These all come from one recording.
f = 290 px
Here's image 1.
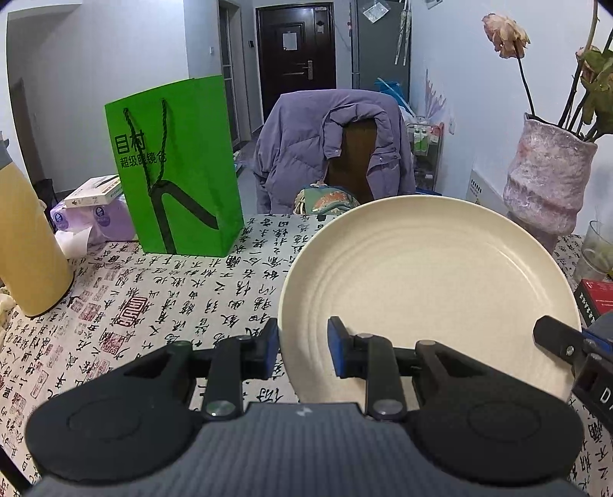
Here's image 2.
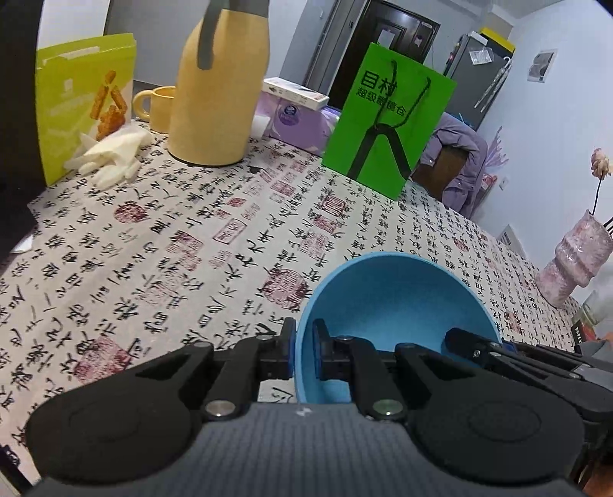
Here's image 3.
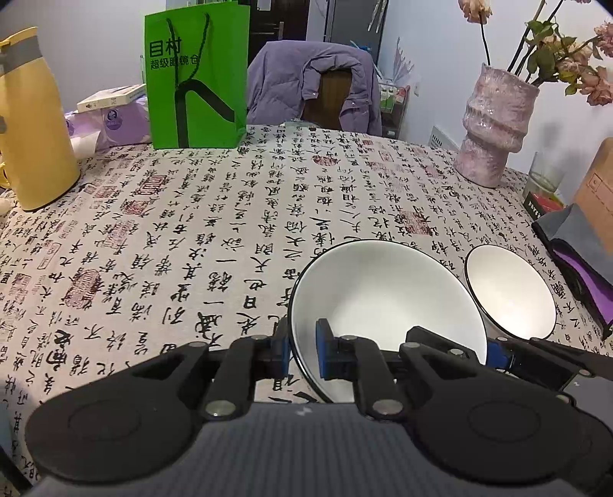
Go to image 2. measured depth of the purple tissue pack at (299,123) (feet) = 2
